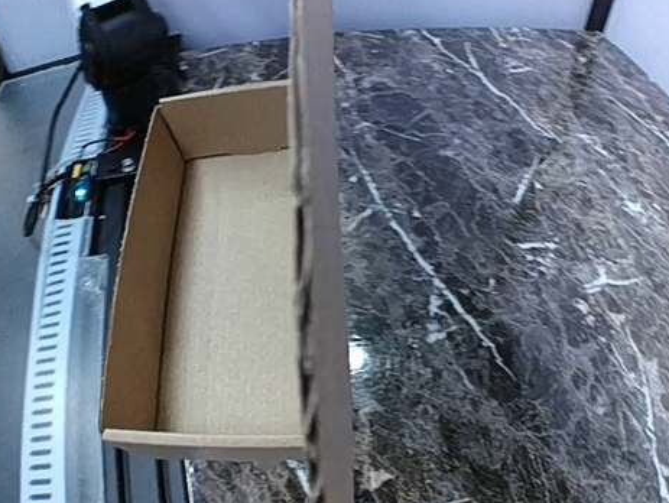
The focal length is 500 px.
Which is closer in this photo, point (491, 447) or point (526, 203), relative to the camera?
point (491, 447)

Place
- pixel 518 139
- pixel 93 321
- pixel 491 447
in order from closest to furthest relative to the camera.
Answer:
1. pixel 491 447
2. pixel 93 321
3. pixel 518 139

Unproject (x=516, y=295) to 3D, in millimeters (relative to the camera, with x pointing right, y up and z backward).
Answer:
(150, -36, -389)

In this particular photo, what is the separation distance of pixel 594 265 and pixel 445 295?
152 millimetres

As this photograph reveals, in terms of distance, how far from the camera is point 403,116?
1.762 ft

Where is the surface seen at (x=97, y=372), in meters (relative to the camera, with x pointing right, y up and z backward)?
(-0.179, -0.090, -0.338)

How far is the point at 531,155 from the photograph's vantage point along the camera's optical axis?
50.3 cm

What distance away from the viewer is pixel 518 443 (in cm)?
31.2

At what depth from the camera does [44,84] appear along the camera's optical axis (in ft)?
1.948

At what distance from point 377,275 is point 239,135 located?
17.8 centimetres

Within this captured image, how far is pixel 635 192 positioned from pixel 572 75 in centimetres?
23.9

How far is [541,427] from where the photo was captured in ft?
1.042

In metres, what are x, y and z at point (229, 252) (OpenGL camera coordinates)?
(-0.054, 0.000, -0.251)

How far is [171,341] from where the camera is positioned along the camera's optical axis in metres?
0.227

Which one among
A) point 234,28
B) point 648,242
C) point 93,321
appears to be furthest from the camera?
point 234,28

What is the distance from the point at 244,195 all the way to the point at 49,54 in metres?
0.588

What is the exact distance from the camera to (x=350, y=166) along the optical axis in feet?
1.578

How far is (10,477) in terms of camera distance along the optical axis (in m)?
0.279

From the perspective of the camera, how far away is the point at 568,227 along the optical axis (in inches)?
17.22

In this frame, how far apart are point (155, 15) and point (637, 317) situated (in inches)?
20.75

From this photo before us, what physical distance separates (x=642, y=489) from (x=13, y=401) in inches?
18.77

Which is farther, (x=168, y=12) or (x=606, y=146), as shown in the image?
(x=168, y=12)

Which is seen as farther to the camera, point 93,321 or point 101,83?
point 101,83
